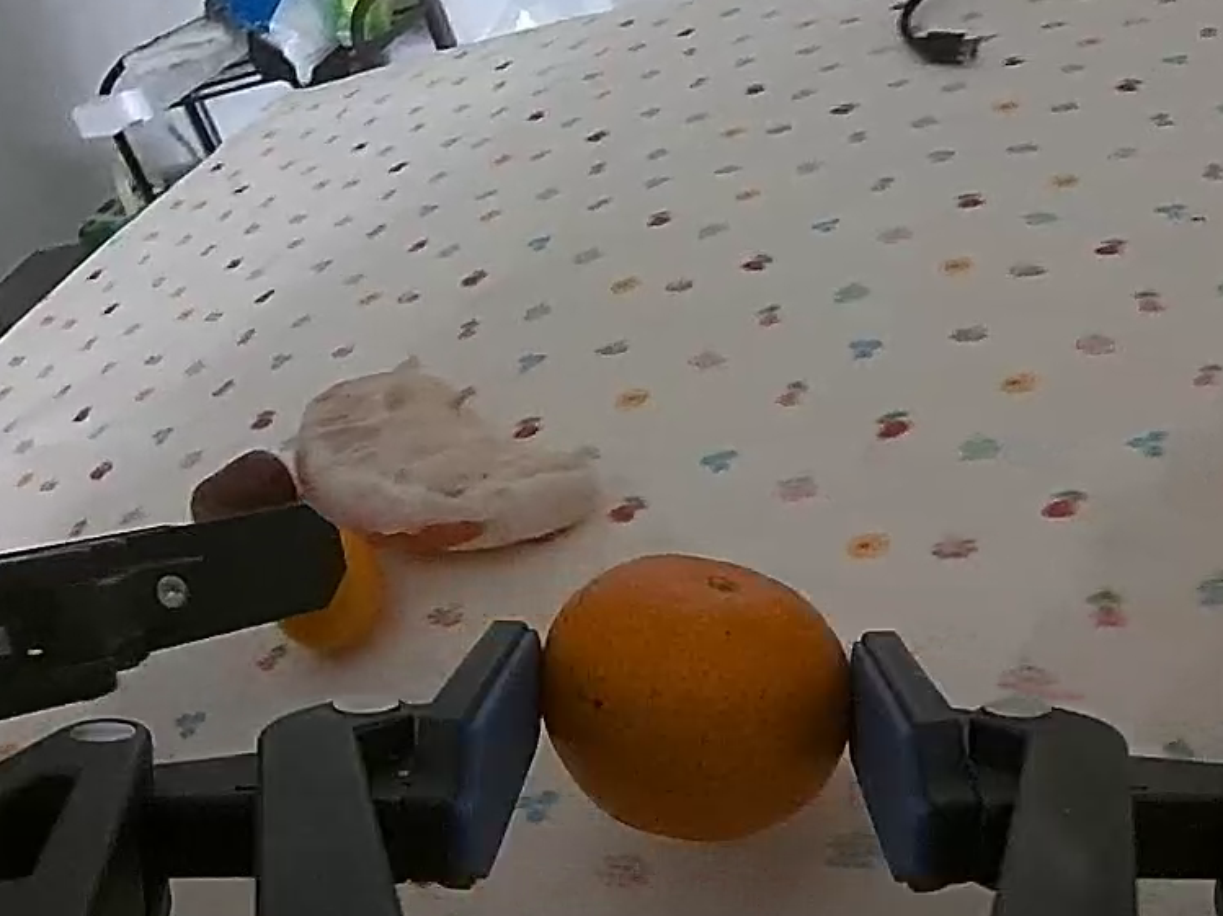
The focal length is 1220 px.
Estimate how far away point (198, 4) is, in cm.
203.7
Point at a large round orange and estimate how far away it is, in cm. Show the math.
Location: (688, 678)
Edges: (695, 559), (695, 841)
Span in pixels = 841 - 559 = 282 px
Physical span: about 3.1 cm
Distance = focal length * physical span / span in pixels = 1220 * 3.1 / 282 = 13.4 cm
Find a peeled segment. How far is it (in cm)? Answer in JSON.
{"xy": [399, 456], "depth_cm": 25.8}
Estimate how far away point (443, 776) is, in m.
0.094
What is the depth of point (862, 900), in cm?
15.9
